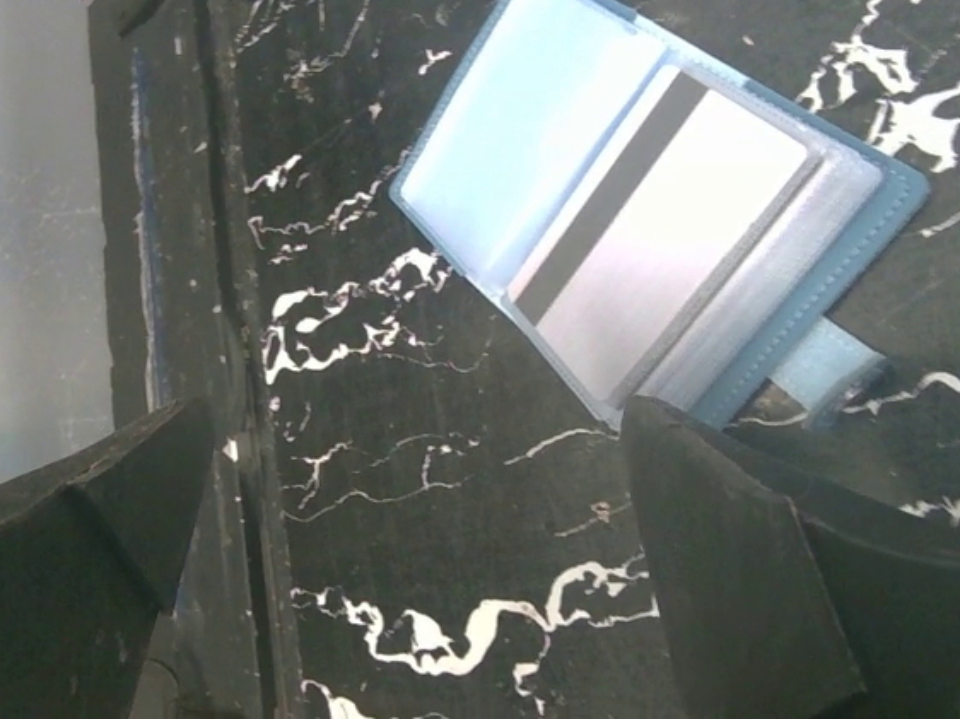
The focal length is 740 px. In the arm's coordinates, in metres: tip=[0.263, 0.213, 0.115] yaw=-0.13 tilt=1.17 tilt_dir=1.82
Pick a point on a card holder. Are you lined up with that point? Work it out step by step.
Card holder: pixel (656, 210)
Where the gripper would land if lowered straight down: (605, 414)
Gap right in the image: about 0.018 m
Gap up in the image: about 0.057 m
Image right, in the arm's axes = (cos(yaw), sin(yaw)) = (cos(-0.13), sin(-0.13)) = (0.992, -0.130)
Image up, in the arm's axes = (-sin(yaw), cos(yaw)) = (0.130, 0.992)
Move = gap right * image right + gap up * image up = 0.018 * (0.992, -0.130) + 0.057 * (0.130, 0.992) = (0.025, 0.054) m
Goal = tip + move = (0.263, 0.213) + (0.025, 0.054) = (0.288, 0.267) m
Length of the move = sqrt(0.025^2 + 0.054^2) = 0.060 m
Lined up (within 0.02 m)? 0.060 >= 0.02, so no
